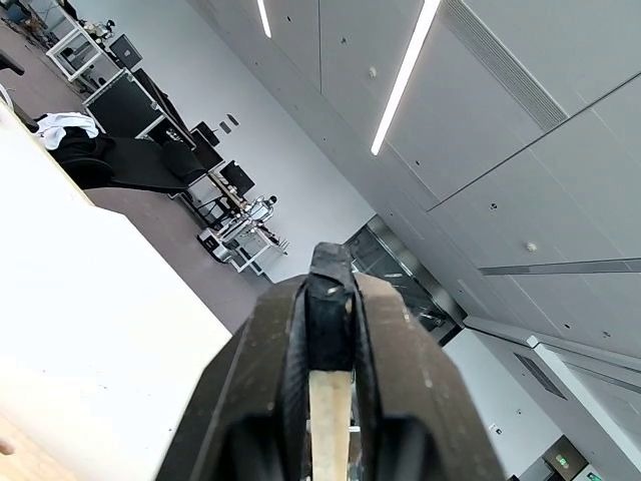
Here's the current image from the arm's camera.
Q1. how far is pixel (x=63, y=149) from pixel (x=74, y=439) in real life
No need to be exact.
A1. About 1295 mm

Q2. For my depth test, please say which of pixel (x=66, y=175) and pixel (x=116, y=369) is the farther object.
A2. Pixel (x=66, y=175)

Q3. Compute the depth of pixel (x=167, y=331) in camera coordinates. No need to be exact.
A3. About 475 mm

Q4. What's the range from the camera to pixel (x=620, y=92)? No need to be exact.
A4. About 1574 mm

Q5. Find the distance between pixel (x=73, y=393) and the camera. No need to be exact.
A5. About 271 mm

Q6. From the camera, how far is pixel (x=63, y=149)? No need to be exact.
A6. About 1119 mm

Q7. Estimate the camera's range to pixel (x=74, y=439). No need to be exact.
A7. About 241 mm

